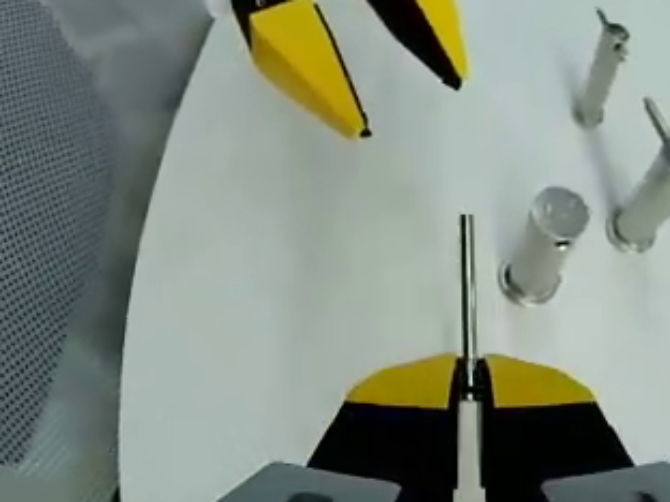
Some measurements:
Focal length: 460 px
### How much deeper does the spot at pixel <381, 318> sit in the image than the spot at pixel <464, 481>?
Approximately 0.035 m.

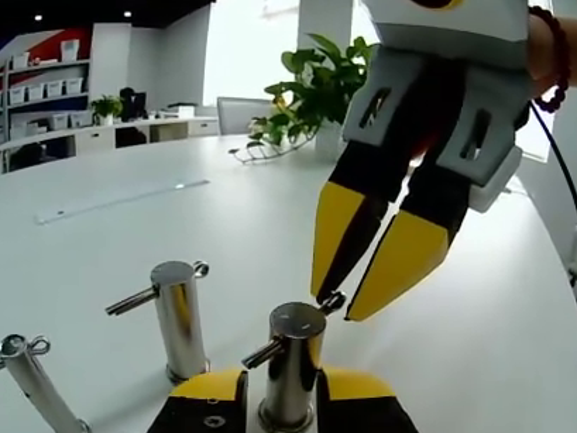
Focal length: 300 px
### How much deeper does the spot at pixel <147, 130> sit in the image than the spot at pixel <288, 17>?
Approximately 0.797 m.

